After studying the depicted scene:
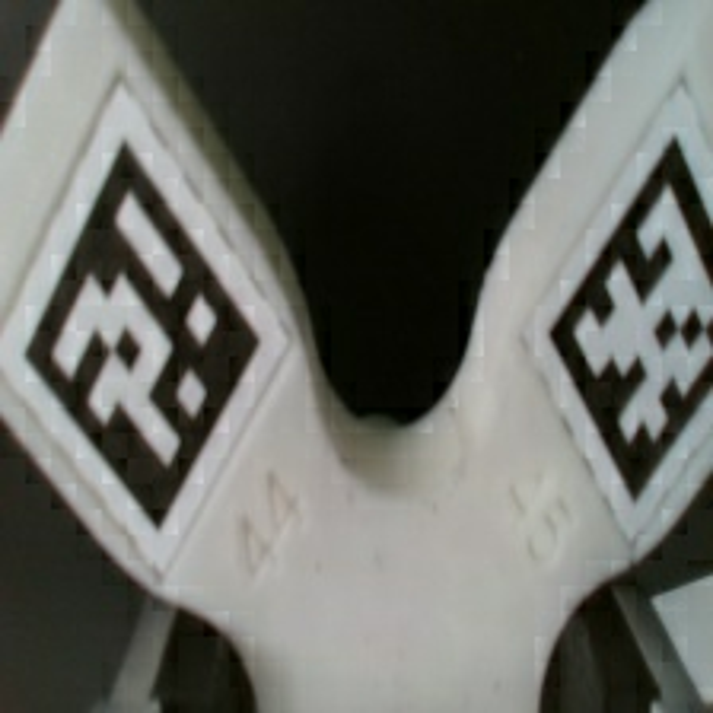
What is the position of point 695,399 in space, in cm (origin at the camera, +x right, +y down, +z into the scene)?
(4.5, 0.4, 6.8)

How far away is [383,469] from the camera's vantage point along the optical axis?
68 millimetres

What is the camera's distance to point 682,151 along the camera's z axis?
0.063 m

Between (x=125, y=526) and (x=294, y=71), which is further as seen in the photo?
(x=294, y=71)

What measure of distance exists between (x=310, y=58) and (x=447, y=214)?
32mm

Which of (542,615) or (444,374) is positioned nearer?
(542,615)

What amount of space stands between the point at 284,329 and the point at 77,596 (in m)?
0.080

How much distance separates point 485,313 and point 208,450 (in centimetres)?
3.7

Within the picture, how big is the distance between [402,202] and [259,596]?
0.177 ft

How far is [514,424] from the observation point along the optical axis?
0.065 meters

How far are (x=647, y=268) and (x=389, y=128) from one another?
0.050m

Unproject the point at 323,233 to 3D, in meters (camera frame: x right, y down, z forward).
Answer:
(-0.008, -0.013, 0.101)

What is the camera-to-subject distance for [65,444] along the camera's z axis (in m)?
0.060

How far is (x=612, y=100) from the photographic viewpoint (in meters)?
0.064

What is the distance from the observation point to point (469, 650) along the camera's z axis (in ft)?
0.231

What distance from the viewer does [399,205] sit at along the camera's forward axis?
0.101 m

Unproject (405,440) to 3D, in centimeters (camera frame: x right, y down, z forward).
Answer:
(0.6, 0.7, 7.2)

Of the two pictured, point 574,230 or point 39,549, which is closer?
point 574,230

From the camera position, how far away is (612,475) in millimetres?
67

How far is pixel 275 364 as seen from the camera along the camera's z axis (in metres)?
0.061

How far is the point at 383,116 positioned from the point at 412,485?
0.157ft
